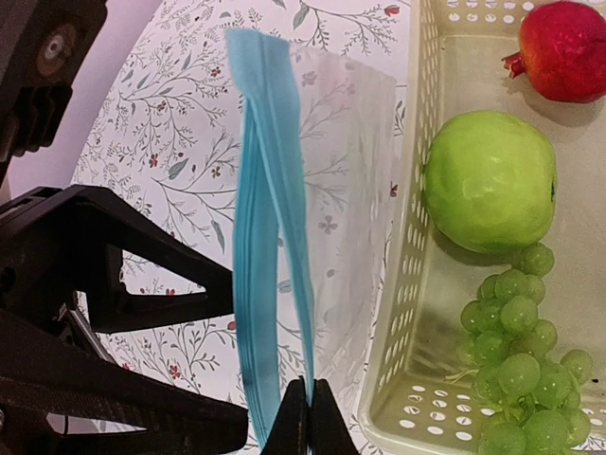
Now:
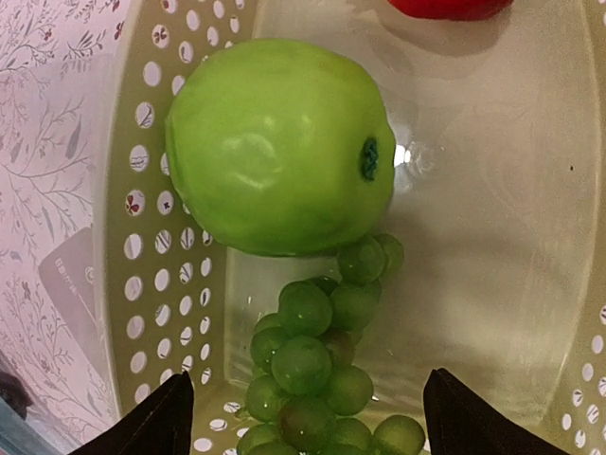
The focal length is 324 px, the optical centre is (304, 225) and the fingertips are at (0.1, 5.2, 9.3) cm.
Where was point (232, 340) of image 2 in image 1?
[417, 335]
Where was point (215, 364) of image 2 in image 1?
[405, 354]
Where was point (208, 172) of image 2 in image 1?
[480, 185]
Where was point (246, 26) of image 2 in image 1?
[438, 95]
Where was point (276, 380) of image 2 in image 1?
[505, 326]
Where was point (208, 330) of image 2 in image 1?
[410, 321]
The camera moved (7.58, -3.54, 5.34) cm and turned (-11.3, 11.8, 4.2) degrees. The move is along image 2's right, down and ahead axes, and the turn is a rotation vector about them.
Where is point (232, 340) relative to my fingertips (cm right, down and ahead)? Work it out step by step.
Same point in image 1: (417, 335)
Lens distortion: too large to triangulate
Estimated depth ≈ 16.9 cm
Right of the camera ≈ -4.0 cm
Down from the camera ≈ 6.4 cm
From the fingertips = (right, down, depth) - fingertips = (-4.0, 6.4, 16.9) - (0.1, 5.2, 9.3) = (-4.1, 1.2, 7.6) cm
Between the fingers? no
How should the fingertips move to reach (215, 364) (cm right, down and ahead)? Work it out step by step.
Same point in image 1: (405, 354)
Lens distortion: too large to triangulate
Estimated depth ≈ 15.9 cm
Right of the camera ≈ -4.8 cm
Down from the camera ≈ 7.4 cm
From the fingertips = (right, down, depth) - fingertips = (-4.8, 7.4, 15.9) - (0.1, 5.2, 9.3) = (-4.9, 2.2, 6.6) cm
Between the fingers? no
